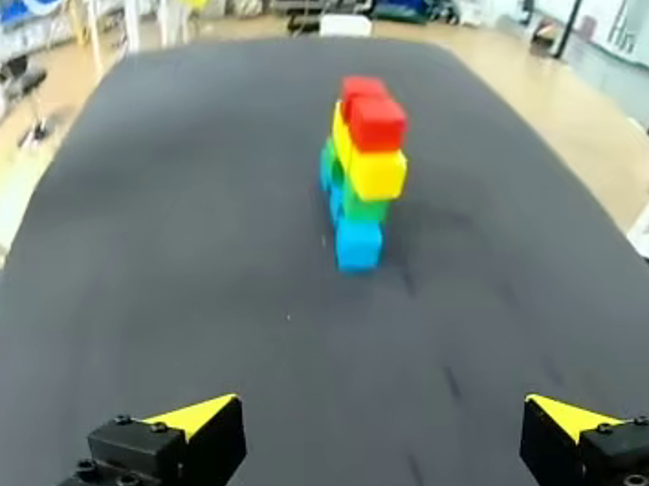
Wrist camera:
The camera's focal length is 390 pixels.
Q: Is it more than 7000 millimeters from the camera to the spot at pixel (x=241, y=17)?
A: No
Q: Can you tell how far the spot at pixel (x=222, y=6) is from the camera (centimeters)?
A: The distance between the lens and the spot at pixel (x=222, y=6) is 318.0 centimeters.
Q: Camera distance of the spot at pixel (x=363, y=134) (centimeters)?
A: The estimated depth of the spot at pixel (x=363, y=134) from the camera is 24.6 centimeters.
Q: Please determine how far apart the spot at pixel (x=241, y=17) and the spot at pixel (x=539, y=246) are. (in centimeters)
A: The distance of the spot at pixel (x=241, y=17) from the spot at pixel (x=539, y=246) is about 368.6 centimeters.
